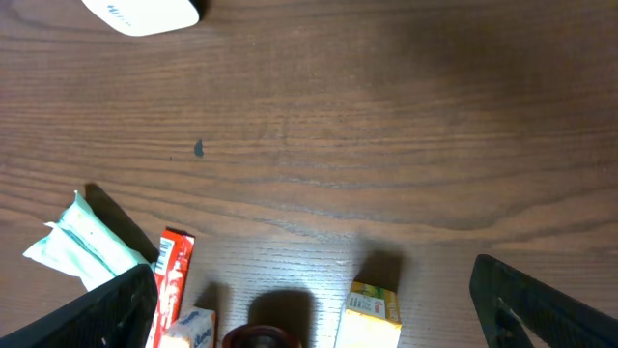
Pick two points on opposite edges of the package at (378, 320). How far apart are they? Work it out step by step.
True size ≈ 3.9 cm
Endpoints: (342, 313), (400, 325)
Size in the image = sqrt((400 - 342)^2 + (325 - 313)^2) = 59 px
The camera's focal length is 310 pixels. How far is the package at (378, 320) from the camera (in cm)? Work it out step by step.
Distance = focal length * true size / size in the image = 310 * 3.9 / 59 = 20.5 cm
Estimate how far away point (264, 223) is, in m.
0.283
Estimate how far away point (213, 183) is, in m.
0.293
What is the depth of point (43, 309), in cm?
33.8
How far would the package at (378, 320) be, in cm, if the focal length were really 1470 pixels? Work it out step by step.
Distance = focal length * true size / size in the image = 1470 * 3.9 / 59 = 97.2 cm
